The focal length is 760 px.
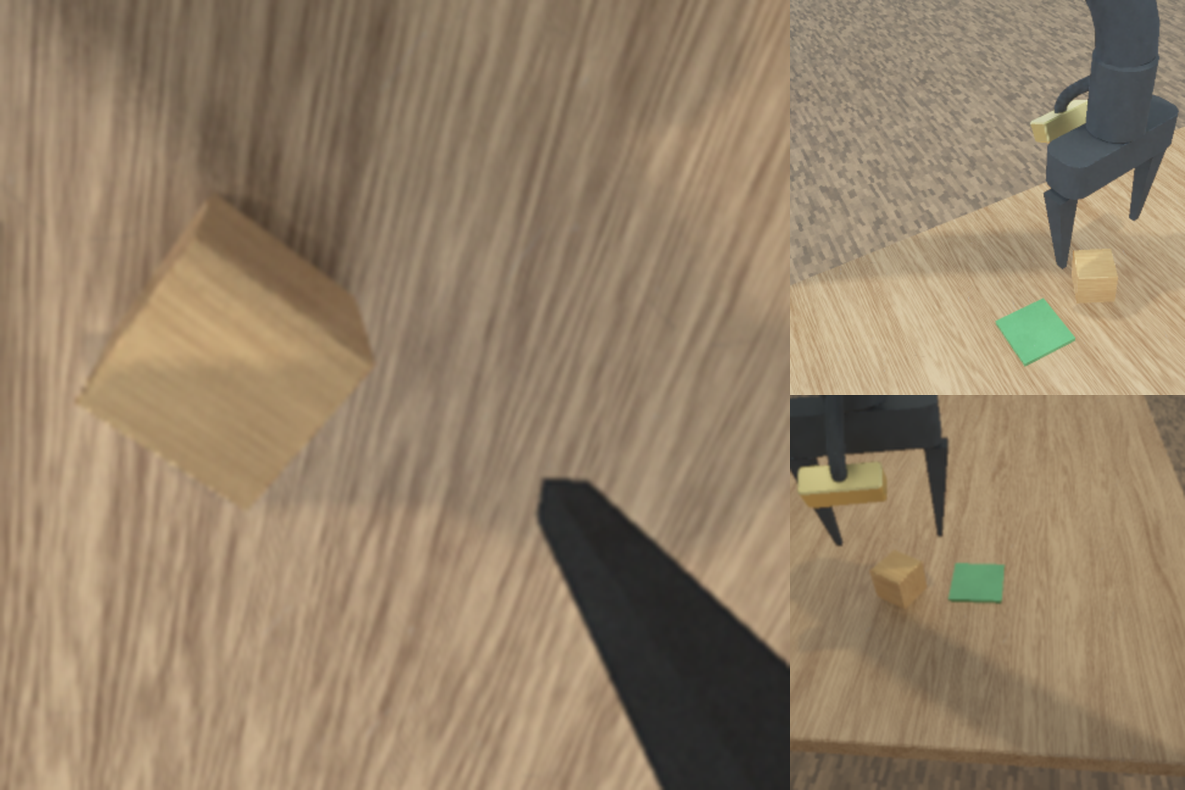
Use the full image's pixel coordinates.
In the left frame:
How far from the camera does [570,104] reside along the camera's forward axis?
0.19m

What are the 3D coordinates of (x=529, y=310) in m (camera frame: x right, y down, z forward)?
(0.034, -0.022, 0.207)

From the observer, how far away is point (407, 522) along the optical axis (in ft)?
0.76

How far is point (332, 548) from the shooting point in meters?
0.23

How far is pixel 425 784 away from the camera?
281mm

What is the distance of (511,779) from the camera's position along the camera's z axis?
28.4cm

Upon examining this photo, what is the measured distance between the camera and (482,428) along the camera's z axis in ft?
0.72

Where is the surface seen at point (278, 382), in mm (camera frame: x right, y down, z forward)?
(-24, -3, 157)

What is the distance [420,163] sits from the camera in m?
0.19

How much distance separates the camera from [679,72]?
0.614 feet

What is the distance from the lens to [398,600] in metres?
0.24
